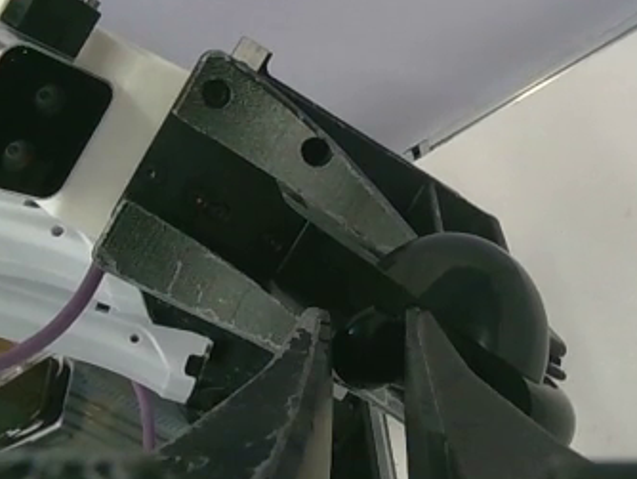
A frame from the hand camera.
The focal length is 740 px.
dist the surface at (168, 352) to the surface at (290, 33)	351 millimetres
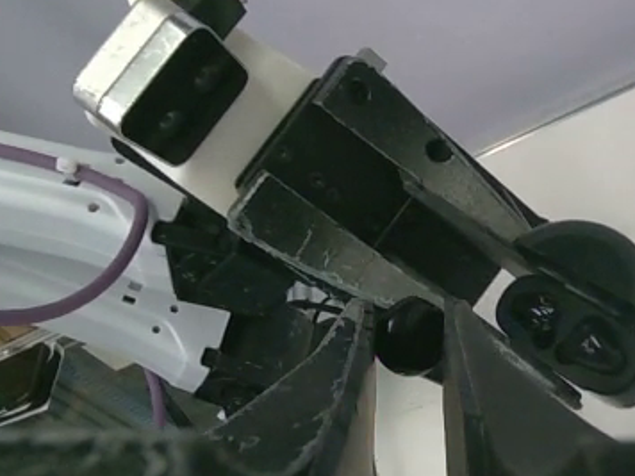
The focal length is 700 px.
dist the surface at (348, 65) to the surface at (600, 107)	509 millimetres
